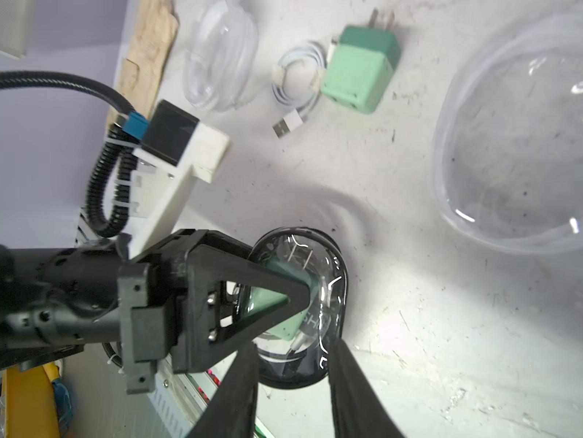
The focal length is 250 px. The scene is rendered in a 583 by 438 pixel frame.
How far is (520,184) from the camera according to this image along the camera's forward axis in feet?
0.459

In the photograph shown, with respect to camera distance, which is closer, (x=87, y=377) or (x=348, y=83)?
(x=348, y=83)

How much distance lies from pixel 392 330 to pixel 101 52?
0.659 m

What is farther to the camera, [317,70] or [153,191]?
[317,70]

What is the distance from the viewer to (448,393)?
0.514 feet

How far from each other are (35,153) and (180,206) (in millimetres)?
529

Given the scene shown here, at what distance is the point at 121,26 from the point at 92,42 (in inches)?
2.52

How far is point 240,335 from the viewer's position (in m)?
0.155

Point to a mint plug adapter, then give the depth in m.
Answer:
(285,323), 0.173 m

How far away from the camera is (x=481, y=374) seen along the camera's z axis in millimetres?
148

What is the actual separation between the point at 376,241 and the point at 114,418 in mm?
522

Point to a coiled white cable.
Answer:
(296, 76)

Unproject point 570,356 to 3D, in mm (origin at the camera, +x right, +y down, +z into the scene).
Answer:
(143, 66, 128)

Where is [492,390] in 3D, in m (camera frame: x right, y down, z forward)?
(0.117, 0.093, 0.145)

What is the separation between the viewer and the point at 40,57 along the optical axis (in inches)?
16.71

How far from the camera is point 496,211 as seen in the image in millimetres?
146

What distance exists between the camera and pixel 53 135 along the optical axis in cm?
47.0

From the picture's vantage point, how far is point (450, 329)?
0.157m

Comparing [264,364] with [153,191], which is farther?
[264,364]
